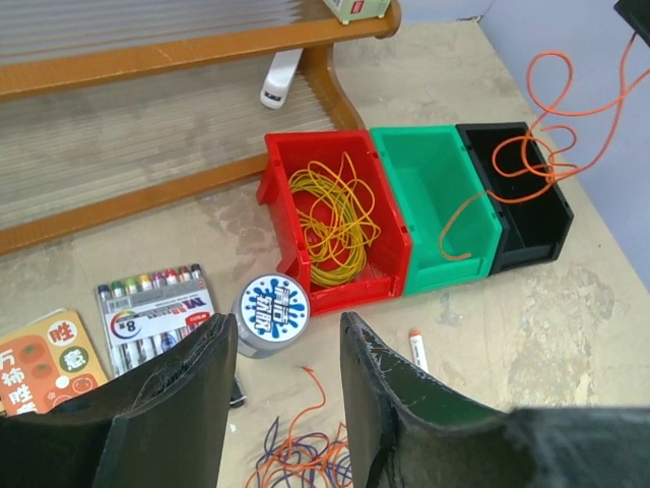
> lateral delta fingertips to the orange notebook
9 inches to the left
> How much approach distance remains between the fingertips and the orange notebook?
3 inches
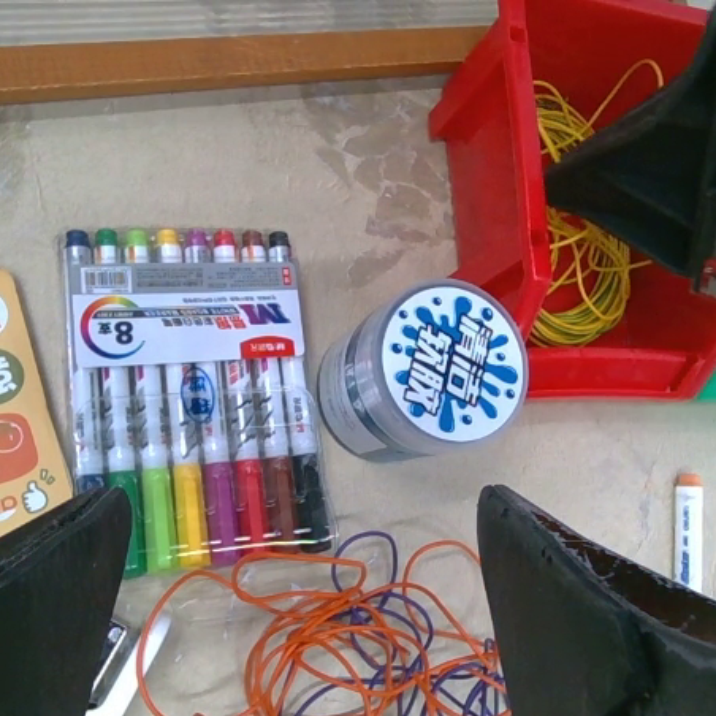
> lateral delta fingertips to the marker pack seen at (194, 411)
2 inches to the left
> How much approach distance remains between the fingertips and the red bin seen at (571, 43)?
10 inches
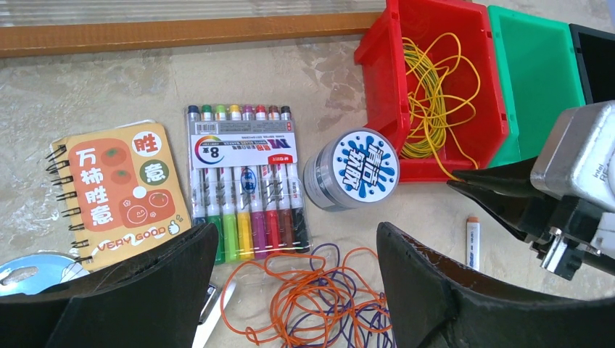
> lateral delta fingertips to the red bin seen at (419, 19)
5 inches to the right
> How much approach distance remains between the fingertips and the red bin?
10 inches
